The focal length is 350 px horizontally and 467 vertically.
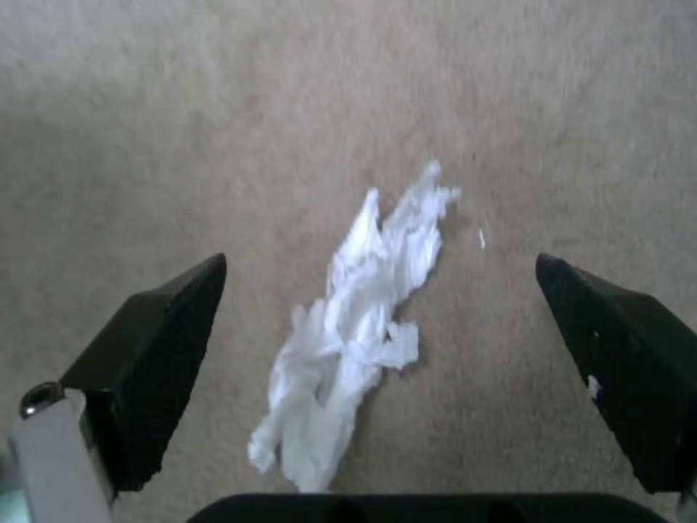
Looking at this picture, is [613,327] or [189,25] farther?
[189,25]

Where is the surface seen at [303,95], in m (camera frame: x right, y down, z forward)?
(-0.024, -0.067, 0.188)

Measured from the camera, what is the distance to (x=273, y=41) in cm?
19.5

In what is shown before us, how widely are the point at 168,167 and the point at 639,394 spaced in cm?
20.3

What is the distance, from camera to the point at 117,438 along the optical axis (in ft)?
0.22

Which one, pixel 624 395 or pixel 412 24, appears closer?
pixel 624 395

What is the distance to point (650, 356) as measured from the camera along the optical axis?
0.247ft

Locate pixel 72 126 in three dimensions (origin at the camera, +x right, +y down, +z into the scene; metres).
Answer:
(-0.153, -0.057, 0.194)

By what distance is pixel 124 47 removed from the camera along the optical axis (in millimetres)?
208

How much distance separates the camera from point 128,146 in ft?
0.62

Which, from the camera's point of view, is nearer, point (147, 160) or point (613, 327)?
point (613, 327)

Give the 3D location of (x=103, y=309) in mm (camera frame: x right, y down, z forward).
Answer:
(-117, 17, 167)

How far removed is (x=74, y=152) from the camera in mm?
189

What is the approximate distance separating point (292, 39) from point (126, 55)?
100mm

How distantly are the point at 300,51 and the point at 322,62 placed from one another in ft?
0.04

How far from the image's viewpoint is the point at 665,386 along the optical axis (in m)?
0.07

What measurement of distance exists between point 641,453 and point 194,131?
20.4 cm

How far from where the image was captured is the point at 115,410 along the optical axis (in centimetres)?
6.6

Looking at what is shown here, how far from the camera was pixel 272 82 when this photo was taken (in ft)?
0.62

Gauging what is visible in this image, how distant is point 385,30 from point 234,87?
0.09 meters

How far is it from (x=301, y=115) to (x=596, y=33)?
16.0 centimetres
